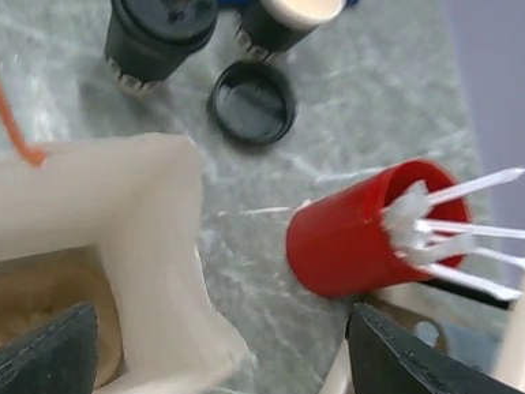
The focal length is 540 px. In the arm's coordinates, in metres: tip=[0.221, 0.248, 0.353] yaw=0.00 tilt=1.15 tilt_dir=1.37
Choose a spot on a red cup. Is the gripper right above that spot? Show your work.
Red cup: at (338, 250)
Where the gripper would land: (67, 354)
Offset right in the image ≈ 0.223 m
Offset up in the image ≈ 0.096 m
Image right, in the arm's axes = (cos(yaw), sin(yaw)) = (cos(0.00), sin(0.00)) = (1.000, 0.000)
Image up, in the arm's axes = (-sin(yaw), cos(yaw)) = (0.000, 1.000)
Move = offset right × image right + offset up × image up = 0.223 × (1.000, 0.000) + 0.096 × (0.000, 1.000) = (0.223, 0.096) m
New position = tip + move = (0.221, 0.248) + (0.223, 0.096) = (0.444, 0.344) m
Length of the move = √(0.223² + 0.096²) = 0.243 m
Lined up (within 0.02 m)? 0.243 ≥ 0.02, so no
